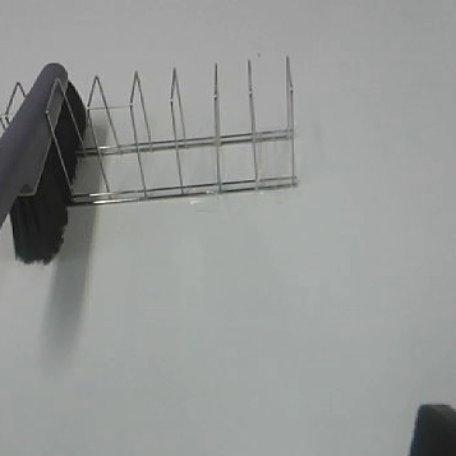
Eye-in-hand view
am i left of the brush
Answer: no
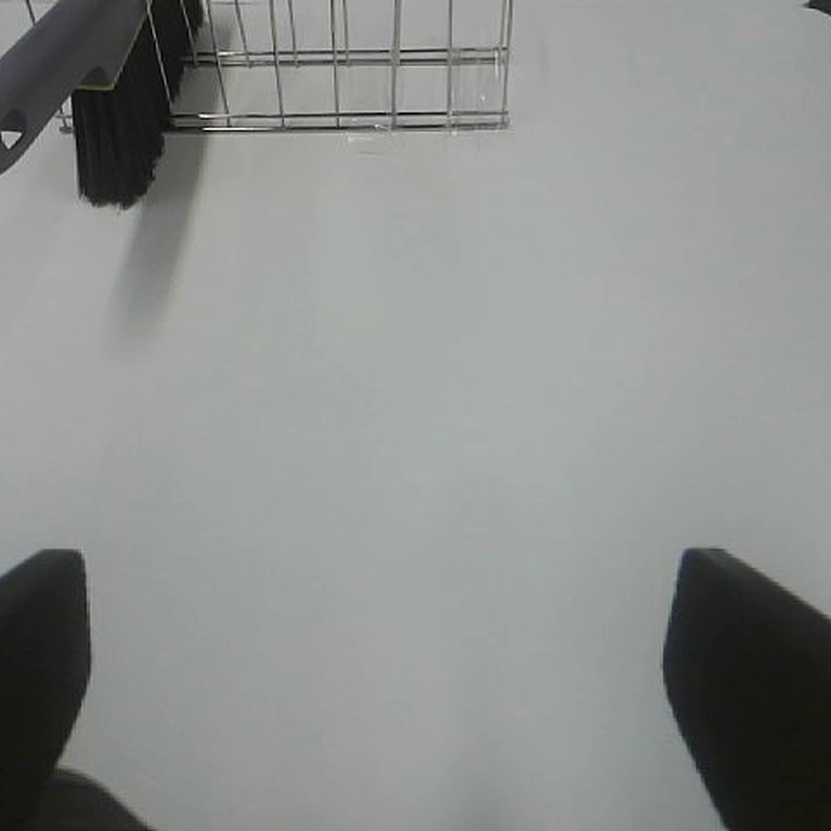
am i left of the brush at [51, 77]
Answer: no
